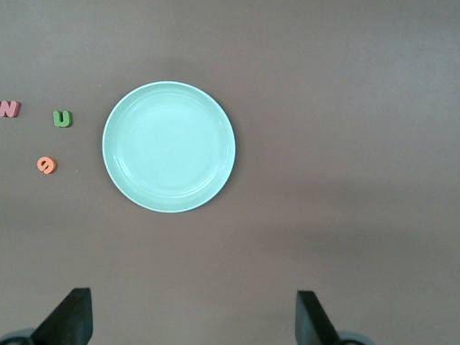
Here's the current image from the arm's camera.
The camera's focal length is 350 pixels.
from the fingertips, is the blue plate at pixel (168, 143) under 90cm away
Write 1 for yes and 0 for no.
1
